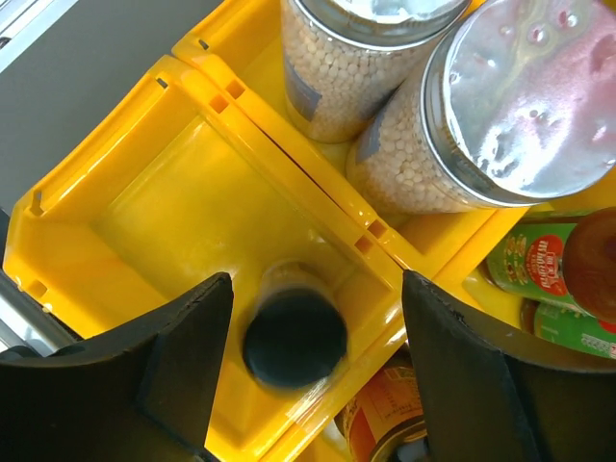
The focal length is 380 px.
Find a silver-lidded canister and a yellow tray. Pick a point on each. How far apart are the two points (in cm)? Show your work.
Silver-lidded canister: at (351, 50), depth ≈ 11.0 cm
Yellow tray: at (176, 194), depth ≈ 23.6 cm
Offset in the image plane ≈ 10.2 cm
Depth offset = 23.6 − 11.0 = 12.6 cm
Straight-line distance = √(offset in the image plane² + depth offset²) = √(10.2² + 12.6²) = 16.2 cm
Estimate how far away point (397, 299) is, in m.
0.171
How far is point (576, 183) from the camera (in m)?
0.098
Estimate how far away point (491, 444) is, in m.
0.073
